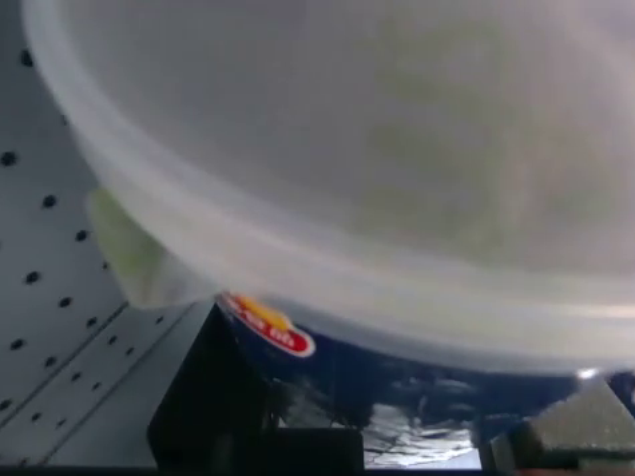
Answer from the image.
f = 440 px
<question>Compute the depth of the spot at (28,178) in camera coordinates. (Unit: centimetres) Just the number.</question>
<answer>16.4</answer>
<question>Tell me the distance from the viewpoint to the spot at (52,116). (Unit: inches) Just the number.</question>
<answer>6.3</answer>
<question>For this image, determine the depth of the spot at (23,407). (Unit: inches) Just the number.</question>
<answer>8.7</answer>
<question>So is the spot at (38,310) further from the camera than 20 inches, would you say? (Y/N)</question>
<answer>N</answer>
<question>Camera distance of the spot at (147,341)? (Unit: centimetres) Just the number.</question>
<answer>27.5</answer>
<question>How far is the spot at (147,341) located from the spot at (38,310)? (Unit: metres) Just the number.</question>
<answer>0.085</answer>
